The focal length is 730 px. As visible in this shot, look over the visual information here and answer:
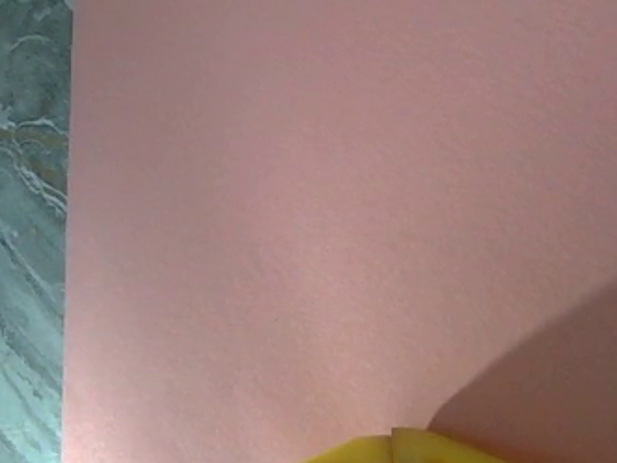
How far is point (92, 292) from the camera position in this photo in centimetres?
13.2

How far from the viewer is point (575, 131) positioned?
0.07m

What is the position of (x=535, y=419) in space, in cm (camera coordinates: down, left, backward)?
(2.1, -2.6, -8.2)

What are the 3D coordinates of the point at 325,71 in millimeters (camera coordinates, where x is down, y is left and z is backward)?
(-20, -2, -90)

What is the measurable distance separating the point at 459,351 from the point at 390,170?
0.02m

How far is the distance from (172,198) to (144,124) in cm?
1.2

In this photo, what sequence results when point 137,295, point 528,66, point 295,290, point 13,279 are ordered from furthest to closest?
point 13,279 > point 137,295 > point 295,290 > point 528,66

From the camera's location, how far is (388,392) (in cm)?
9.5

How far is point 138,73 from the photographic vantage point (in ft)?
0.37

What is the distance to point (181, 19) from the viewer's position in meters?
0.10

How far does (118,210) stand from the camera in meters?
0.12

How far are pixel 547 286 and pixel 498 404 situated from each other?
0.02 meters

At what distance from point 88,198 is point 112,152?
0.01m

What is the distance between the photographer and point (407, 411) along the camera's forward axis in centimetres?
9.3

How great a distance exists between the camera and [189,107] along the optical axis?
107 mm

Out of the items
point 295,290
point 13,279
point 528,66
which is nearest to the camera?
point 528,66

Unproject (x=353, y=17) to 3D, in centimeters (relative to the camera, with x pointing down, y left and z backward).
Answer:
(-2.5, -0.5, -8.6)

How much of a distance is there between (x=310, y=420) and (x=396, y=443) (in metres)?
0.02

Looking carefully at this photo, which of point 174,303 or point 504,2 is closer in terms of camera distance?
point 504,2

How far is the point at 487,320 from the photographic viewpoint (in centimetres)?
8.3

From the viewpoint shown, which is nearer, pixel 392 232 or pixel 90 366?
pixel 392 232

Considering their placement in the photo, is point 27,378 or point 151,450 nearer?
point 151,450

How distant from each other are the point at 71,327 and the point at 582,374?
0.10 metres
